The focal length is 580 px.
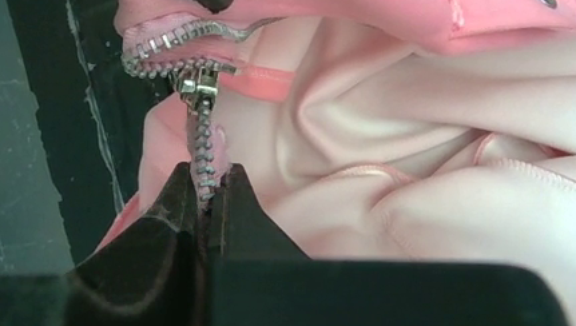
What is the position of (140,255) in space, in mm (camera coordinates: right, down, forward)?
(-22, 13, 85)

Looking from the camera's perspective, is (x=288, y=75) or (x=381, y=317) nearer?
(x=381, y=317)

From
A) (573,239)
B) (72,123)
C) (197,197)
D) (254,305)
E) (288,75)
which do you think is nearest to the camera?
(254,305)

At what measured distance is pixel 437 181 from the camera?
1.283 ft

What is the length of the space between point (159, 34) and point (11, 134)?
1.381ft

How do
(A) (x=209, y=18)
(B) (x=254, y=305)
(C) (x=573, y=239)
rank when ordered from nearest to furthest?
1. (B) (x=254, y=305)
2. (A) (x=209, y=18)
3. (C) (x=573, y=239)

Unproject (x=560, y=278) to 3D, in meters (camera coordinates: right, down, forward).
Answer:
(0.163, 0.069, 0.370)

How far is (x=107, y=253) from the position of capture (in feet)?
0.286

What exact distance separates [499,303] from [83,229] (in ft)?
1.562

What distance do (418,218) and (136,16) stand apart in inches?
12.24

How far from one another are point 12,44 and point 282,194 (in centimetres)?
27.6

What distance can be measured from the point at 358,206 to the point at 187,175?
29.5cm

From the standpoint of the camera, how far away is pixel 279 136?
440 mm

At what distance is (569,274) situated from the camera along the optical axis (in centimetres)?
36.9

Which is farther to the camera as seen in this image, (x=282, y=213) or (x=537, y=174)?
(x=282, y=213)

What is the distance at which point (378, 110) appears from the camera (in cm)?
41.4

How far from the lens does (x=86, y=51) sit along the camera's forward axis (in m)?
0.476

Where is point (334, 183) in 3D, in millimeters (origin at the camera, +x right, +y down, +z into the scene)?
(32, 14, 415)

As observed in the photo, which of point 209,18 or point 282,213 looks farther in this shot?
point 282,213

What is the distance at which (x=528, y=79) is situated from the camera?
0.398m

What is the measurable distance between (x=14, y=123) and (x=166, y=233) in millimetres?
450

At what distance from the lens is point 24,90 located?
0.484 m

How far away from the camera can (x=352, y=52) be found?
1.377 ft
